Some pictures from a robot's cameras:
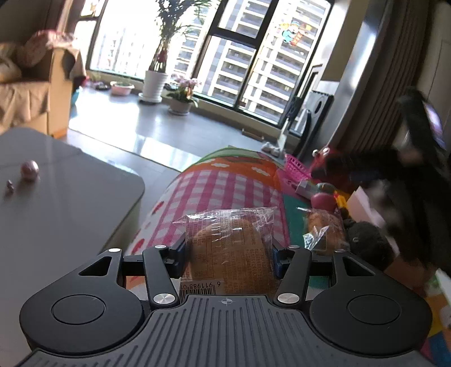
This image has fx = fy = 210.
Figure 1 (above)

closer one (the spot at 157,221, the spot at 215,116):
the spot at 157,221
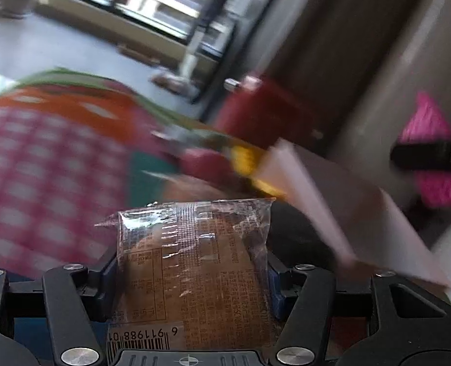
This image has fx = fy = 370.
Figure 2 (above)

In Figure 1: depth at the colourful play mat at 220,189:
31 centimeters
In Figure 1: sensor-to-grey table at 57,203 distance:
29 centimeters
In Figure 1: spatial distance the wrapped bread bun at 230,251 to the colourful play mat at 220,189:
19 centimeters
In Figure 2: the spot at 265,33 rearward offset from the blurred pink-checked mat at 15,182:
101 centimeters
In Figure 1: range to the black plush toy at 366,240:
23 centimeters
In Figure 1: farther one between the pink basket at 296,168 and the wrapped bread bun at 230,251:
the pink basket
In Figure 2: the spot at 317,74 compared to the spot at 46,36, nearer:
the spot at 317,74
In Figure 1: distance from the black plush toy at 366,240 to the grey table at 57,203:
50 centimeters
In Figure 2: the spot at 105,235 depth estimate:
24 centimeters
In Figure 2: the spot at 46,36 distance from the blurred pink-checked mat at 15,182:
221 centimeters
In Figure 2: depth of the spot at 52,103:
33 centimeters
